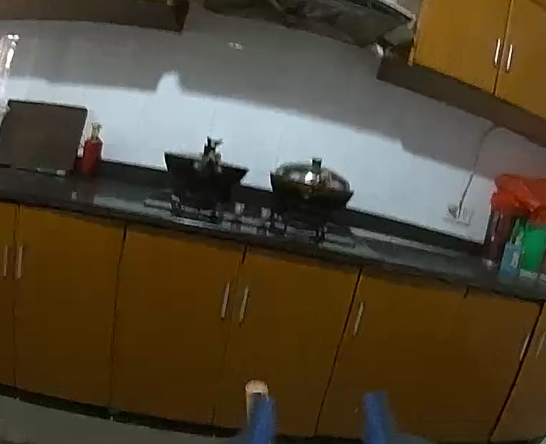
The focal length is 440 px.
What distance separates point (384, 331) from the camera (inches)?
Estimated at 55.6 in.
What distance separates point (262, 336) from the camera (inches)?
Estimated at 54.0 in.
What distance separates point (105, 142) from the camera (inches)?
Estimated at 70.0 in.
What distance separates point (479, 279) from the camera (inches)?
Estimated at 57.6 in.
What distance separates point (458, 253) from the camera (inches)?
Estimated at 76.4 in.
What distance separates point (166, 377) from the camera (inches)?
Estimated at 53.5 in.
